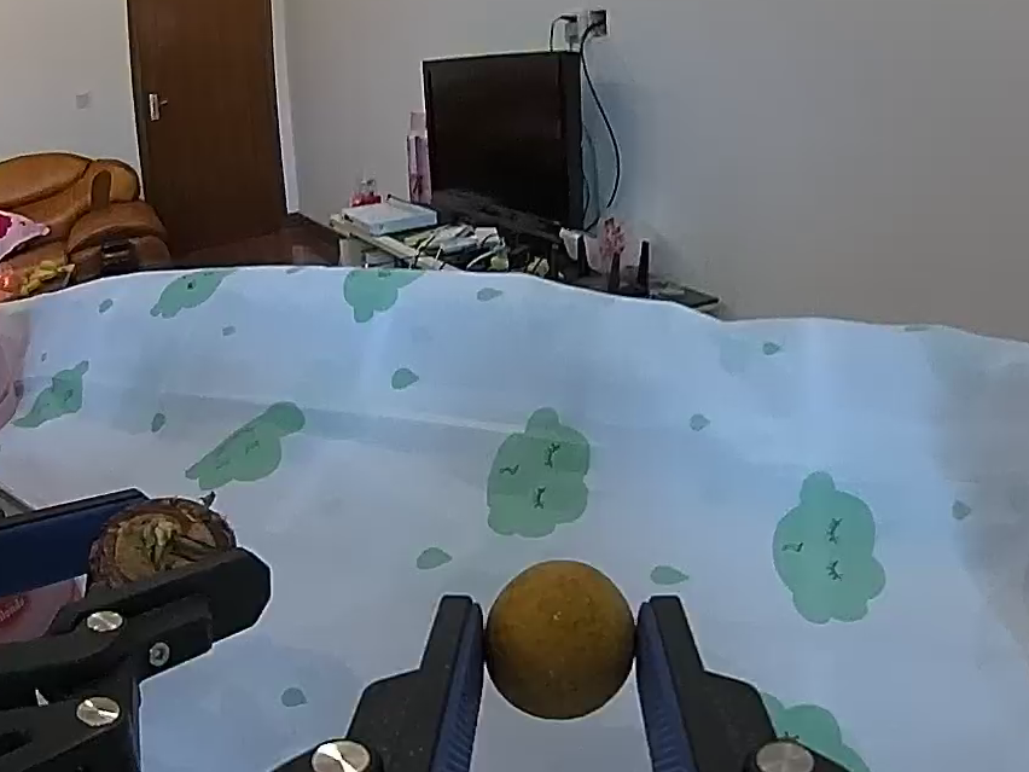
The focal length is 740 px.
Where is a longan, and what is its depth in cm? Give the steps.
Pixel: (558, 638)
Opposite edges: (559, 561), (559, 719)
Span in the image = 719 - 561 = 158 px
Physical span ≈ 2.7 cm
Depth = focal length · physical span / span in the image = 740 · 2.7 / 158 = 12.6 cm
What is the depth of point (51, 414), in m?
0.378
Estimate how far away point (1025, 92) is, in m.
0.881
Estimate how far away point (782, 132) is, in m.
1.306
